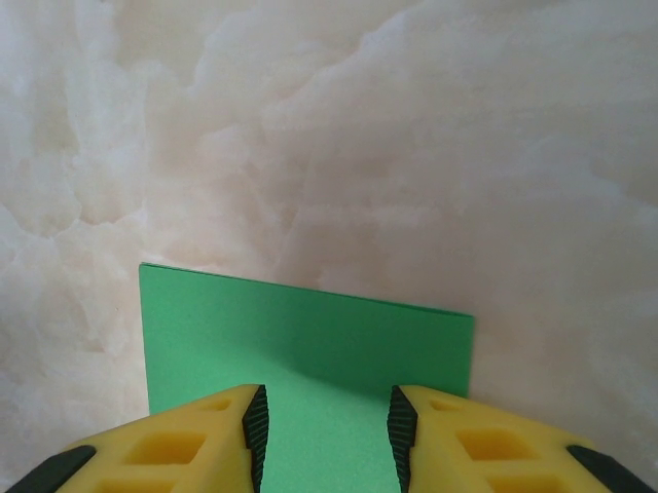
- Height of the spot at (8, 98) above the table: 0 centimetres.
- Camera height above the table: 8 centimetres.
